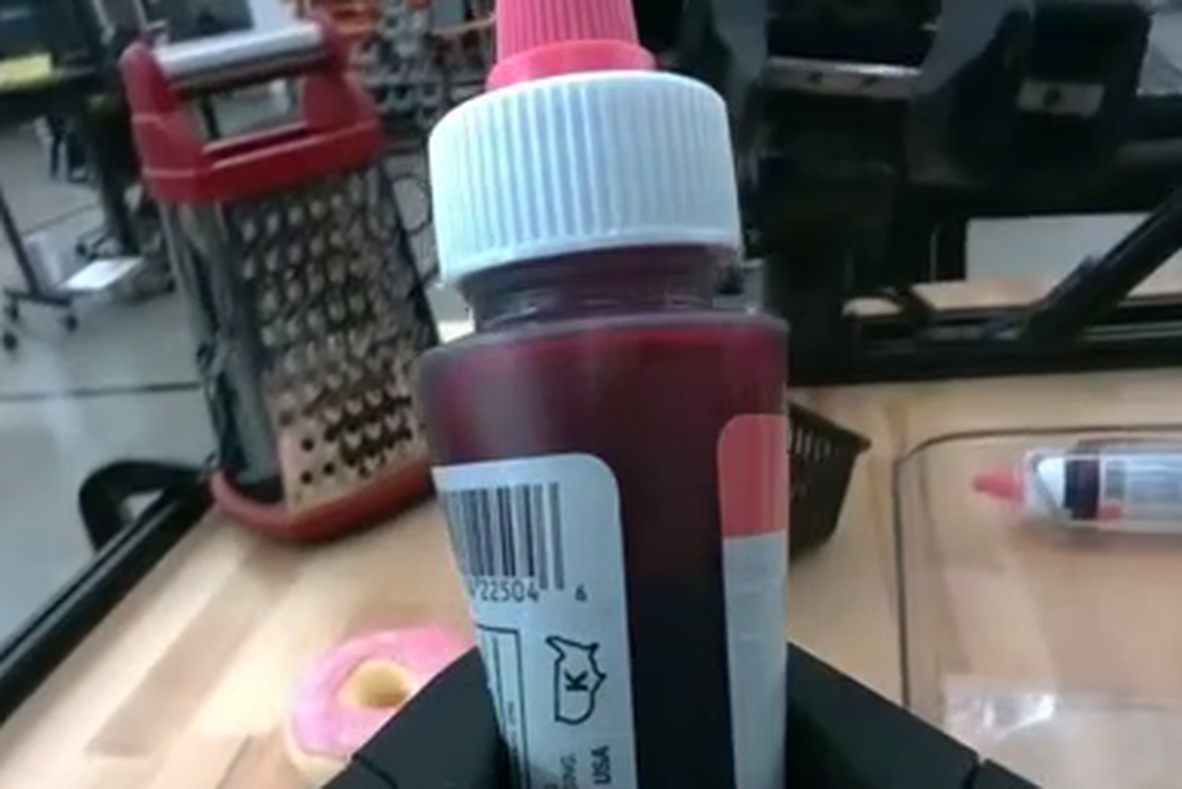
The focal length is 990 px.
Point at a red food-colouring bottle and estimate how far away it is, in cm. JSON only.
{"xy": [607, 400], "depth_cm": 7.3}
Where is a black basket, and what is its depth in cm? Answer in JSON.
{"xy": [830, 446], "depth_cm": 45.3}
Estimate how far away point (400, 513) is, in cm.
56.6
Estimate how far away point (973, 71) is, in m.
0.314
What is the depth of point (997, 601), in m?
0.415
